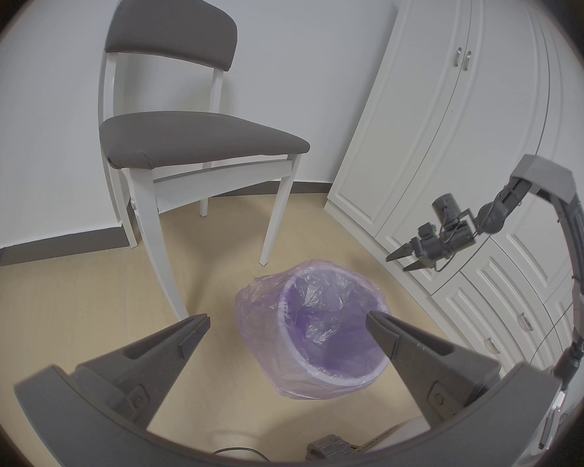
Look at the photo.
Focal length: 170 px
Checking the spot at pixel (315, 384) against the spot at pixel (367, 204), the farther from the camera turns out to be the spot at pixel (367, 204).
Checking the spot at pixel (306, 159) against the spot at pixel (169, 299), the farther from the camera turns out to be the spot at pixel (306, 159).
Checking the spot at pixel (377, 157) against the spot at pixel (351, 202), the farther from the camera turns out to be the spot at pixel (351, 202).
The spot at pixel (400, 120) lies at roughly 61.5 cm from the camera.
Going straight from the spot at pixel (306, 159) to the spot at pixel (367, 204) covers 48.1 cm.
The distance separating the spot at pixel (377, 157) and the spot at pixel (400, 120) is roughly 21.5 cm.
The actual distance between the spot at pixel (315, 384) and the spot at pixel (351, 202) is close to 88.9 cm.
